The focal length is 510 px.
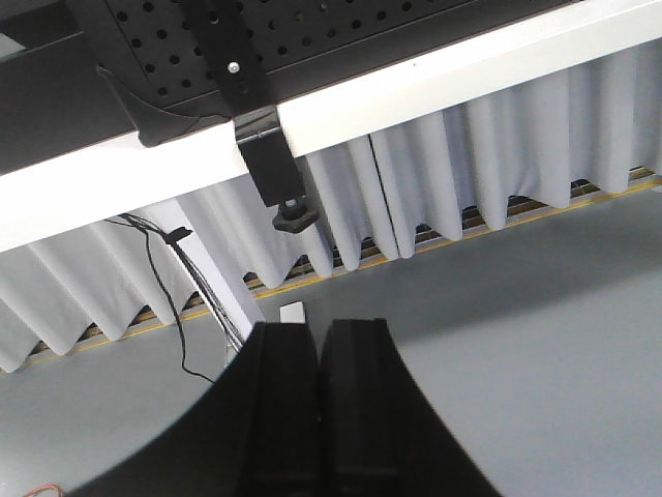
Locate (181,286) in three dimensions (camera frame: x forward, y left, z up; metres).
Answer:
(1.408, 0.379, -0.163)

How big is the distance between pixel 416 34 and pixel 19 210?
29.8 centimetres

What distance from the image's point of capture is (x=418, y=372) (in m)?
1.130

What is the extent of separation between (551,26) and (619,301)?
3.210ft

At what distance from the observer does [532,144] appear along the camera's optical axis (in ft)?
4.106

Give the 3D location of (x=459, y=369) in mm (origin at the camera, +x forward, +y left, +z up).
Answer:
(1111, -306, -308)

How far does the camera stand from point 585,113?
4.040 ft

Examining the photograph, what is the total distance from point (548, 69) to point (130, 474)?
35.1 cm

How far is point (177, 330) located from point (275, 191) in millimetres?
1185

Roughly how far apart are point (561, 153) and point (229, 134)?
3.577 feet

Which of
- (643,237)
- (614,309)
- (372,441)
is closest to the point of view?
(372,441)

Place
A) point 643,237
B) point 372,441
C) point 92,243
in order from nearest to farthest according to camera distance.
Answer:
point 372,441, point 643,237, point 92,243

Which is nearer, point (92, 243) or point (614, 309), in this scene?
point (614, 309)

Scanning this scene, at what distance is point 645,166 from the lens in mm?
1347

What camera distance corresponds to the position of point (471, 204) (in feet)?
4.580

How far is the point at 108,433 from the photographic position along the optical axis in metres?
1.251

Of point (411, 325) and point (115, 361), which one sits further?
point (115, 361)

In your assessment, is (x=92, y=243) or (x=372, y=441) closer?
(x=372, y=441)

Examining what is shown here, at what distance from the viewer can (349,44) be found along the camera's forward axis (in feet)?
1.116

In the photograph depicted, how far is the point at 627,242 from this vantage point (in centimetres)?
123.1

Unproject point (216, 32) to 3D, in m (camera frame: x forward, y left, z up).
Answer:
(0.321, 0.064, 0.122)

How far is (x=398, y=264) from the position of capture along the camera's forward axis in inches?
54.58

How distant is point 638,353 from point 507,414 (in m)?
0.292
